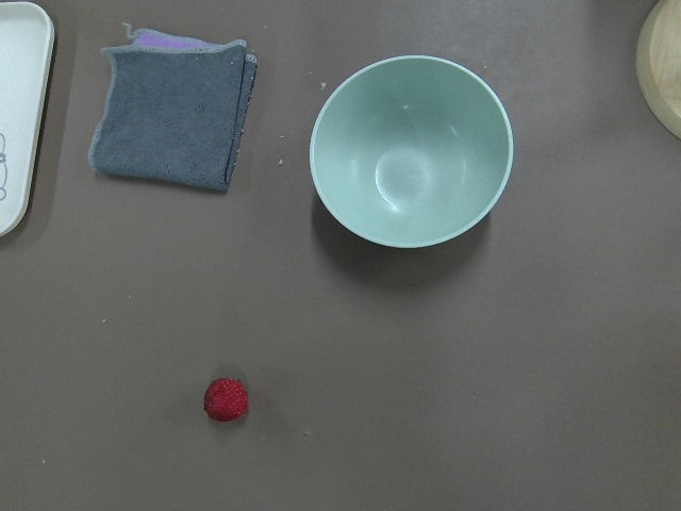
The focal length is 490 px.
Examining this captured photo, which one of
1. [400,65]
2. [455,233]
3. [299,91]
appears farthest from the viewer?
[299,91]

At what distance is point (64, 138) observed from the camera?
432mm

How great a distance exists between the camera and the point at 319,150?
0.341m

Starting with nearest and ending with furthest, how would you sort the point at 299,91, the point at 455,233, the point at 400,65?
the point at 455,233
the point at 400,65
the point at 299,91

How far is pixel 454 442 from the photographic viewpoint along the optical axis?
34.5 cm

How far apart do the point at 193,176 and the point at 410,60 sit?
0.625 ft

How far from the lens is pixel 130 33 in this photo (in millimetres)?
439

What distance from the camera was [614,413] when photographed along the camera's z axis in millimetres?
333

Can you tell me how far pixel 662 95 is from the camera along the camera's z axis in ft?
1.166

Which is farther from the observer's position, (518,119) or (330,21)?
(330,21)

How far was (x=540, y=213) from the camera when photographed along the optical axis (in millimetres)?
361

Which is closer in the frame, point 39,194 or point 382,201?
point 382,201

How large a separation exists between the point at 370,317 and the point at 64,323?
9.97 inches

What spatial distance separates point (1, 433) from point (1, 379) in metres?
0.043

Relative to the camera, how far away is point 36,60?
0.446 metres

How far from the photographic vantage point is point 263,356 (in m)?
0.375

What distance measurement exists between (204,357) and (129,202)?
0.479 feet

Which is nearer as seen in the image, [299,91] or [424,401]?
[424,401]

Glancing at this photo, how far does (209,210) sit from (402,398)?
21.2 cm

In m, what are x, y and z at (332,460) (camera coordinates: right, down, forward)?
(-0.006, 0.150, 0.355)

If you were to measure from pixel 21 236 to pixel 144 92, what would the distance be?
164 millimetres

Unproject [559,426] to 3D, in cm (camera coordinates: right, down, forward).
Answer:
(15.0, 11.9, 33.7)

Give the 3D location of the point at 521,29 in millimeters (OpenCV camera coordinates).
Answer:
(143, -177, 386)
